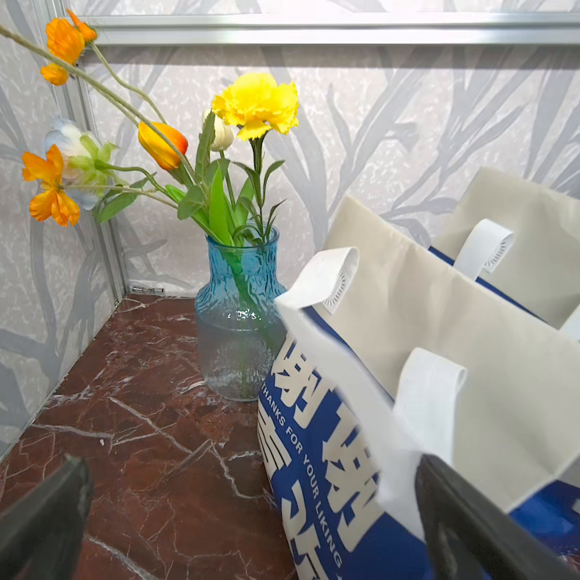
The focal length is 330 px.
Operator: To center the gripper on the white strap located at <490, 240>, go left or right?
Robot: Easy: right.
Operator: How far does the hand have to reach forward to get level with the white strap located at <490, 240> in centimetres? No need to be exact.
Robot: Around 19 centimetres to go.
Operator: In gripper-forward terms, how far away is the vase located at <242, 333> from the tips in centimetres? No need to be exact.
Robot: 25 centimetres ahead.
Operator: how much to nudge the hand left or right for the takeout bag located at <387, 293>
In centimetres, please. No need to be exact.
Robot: About 8 centimetres right, I think.
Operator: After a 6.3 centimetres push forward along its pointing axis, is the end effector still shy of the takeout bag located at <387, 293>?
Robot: Yep
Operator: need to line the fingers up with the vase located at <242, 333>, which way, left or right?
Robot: Pretty sure it's left.
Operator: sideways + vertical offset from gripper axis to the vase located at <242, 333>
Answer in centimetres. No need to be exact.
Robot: Move 1 centimetre left and 12 centimetres down.
